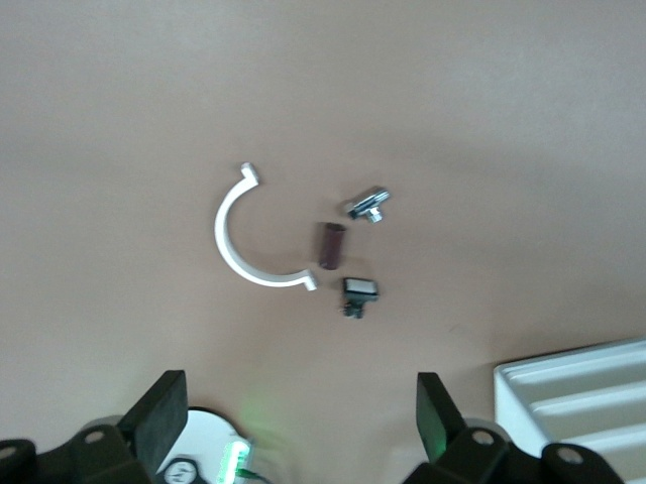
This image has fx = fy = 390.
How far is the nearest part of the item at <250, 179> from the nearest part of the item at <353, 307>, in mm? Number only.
41
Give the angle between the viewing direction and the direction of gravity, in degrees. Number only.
23
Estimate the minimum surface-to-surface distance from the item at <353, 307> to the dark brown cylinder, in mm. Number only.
32
